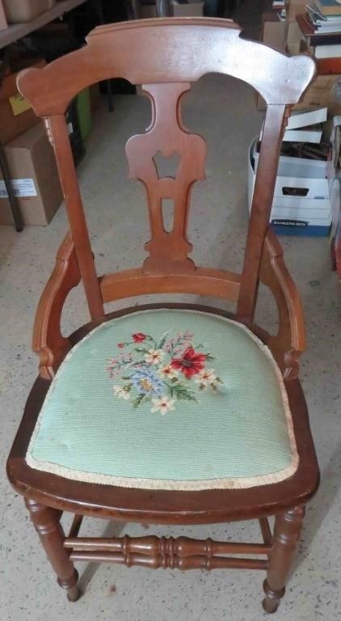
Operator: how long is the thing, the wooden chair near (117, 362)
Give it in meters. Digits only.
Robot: 0.78
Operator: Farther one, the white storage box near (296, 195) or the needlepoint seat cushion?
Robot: white storage box
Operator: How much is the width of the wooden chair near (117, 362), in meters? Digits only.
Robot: 0.38
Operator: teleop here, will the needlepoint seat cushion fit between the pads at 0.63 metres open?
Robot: yes
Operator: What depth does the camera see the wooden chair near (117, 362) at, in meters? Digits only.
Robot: 1.24
